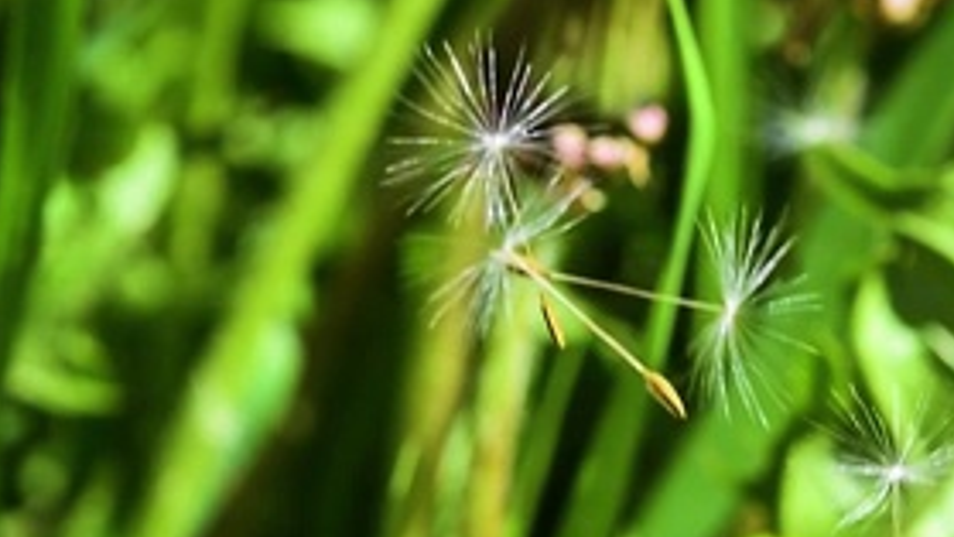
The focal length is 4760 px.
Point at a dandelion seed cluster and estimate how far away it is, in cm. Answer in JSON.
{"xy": [548, 200], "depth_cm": 27.4}
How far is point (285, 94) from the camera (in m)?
0.387
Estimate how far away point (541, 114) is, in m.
0.271
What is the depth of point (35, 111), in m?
0.281
